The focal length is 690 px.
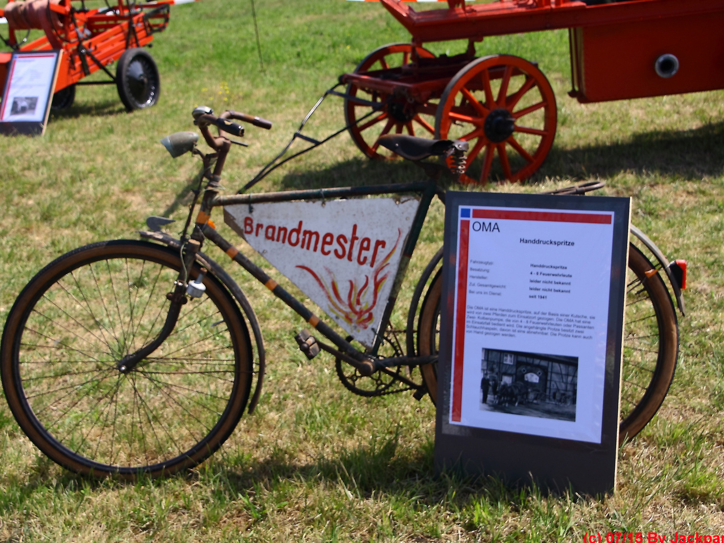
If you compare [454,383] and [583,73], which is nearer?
[454,383]

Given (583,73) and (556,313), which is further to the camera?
(583,73)

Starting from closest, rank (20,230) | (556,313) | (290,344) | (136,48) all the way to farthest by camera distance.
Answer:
(556,313), (290,344), (20,230), (136,48)

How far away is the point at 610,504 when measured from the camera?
2.39 meters

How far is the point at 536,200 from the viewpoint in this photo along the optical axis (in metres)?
2.32

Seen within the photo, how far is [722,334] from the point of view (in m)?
3.41

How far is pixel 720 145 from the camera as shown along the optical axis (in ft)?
19.0

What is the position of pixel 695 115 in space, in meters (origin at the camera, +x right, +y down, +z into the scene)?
(3.21, -1.51, 6.68)

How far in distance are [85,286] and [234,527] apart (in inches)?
98.7

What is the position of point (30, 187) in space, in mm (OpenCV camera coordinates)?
(-2881, -734, 5997)

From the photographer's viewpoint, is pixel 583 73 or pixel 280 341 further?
pixel 583 73

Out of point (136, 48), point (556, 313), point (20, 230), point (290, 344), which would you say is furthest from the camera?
point (136, 48)

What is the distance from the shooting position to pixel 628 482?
252cm

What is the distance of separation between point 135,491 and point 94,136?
18.8ft

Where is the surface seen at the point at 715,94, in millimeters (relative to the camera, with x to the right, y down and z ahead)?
(3684, -1845, 7244)

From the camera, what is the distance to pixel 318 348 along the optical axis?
8.49 ft

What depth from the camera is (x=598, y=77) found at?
5.43 metres

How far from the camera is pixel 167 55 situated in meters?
11.0

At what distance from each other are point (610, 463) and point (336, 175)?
414 centimetres

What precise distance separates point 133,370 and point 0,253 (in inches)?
108

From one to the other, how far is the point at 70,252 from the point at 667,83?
4.79 meters

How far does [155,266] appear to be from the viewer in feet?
15.3

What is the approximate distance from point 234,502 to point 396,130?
4454 millimetres
